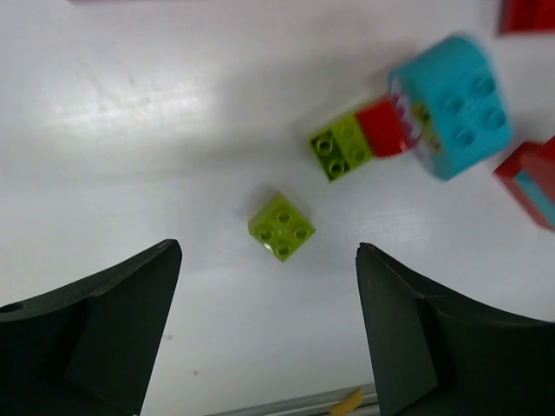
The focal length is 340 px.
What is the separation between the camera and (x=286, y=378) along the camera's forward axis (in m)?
0.281

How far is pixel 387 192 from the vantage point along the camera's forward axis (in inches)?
9.48

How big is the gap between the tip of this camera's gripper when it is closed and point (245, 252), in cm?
9.6

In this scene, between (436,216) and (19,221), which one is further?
(436,216)

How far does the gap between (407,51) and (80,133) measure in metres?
0.210

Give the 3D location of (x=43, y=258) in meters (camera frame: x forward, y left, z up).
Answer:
(0.228, 0.158, -0.032)

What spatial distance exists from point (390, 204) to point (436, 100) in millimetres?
105

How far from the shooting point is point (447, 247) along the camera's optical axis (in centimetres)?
26.0

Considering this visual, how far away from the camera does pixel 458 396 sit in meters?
0.067

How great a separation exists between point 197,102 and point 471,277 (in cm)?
24.6

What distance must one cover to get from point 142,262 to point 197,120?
12.3cm

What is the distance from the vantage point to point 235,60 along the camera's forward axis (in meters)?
0.204

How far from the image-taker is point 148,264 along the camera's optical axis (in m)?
0.115

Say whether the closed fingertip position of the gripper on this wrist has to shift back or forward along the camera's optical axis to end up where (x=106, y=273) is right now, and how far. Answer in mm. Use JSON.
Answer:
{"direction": "back", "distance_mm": 46}

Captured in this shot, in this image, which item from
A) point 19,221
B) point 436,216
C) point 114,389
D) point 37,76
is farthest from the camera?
point 436,216

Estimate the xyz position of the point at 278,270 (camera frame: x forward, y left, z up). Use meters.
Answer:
(0.250, -0.001, -0.044)

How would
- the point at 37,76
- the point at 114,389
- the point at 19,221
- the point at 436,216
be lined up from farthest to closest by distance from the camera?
1. the point at 436,216
2. the point at 19,221
3. the point at 37,76
4. the point at 114,389

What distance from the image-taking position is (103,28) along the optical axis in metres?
0.191

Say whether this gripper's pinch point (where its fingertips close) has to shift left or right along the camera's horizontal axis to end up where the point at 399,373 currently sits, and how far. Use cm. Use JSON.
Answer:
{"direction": "right", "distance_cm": 4.0}

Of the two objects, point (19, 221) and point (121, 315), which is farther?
point (19, 221)

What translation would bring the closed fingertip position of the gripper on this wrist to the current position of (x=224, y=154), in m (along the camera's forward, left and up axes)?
(0.071, 0.028, 0.053)

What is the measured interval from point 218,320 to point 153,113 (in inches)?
6.06

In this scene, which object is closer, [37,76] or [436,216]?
[37,76]

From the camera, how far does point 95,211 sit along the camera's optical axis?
222mm

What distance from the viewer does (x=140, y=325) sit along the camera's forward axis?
0.355 feet

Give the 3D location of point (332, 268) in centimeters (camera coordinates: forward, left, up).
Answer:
(25.4, -4.1, -4.3)
